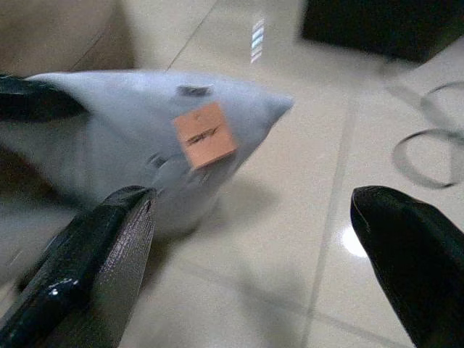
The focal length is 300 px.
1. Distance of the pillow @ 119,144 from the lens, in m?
0.283 m or so.
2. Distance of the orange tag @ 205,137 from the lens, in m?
0.269 m or so.
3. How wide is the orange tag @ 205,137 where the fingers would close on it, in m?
Around 0.045 m across.
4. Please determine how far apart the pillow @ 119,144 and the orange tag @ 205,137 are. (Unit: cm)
About 8.5 cm.
